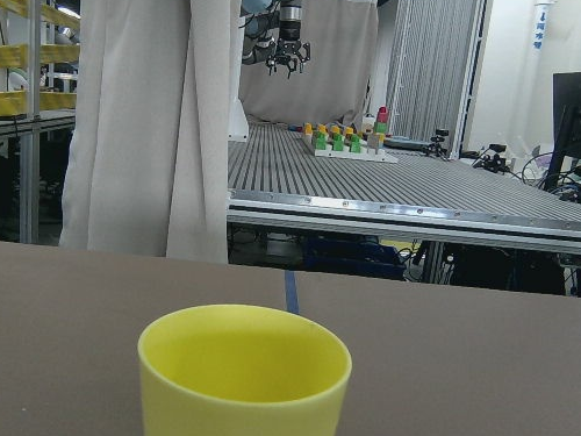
Tell me the distance from the viewpoint to the point at (332, 168).
A. 0.45 metres B. 0.86 metres C. 1.63 metres D. 3.09 metres
C
Guess how far the point at (79, 406) is from the lens.
A. 0.20 metres B. 0.43 metres C. 0.29 metres D. 0.14 metres
C
From the point at (81, 204), how far is the point at (456, 374)?
A. 0.54 metres B. 0.78 metres C. 1.12 metres D. 0.37 metres
B
The point at (81, 204) — depth?
A. 2.26 metres B. 0.97 metres C. 0.63 metres D. 1.48 metres
B
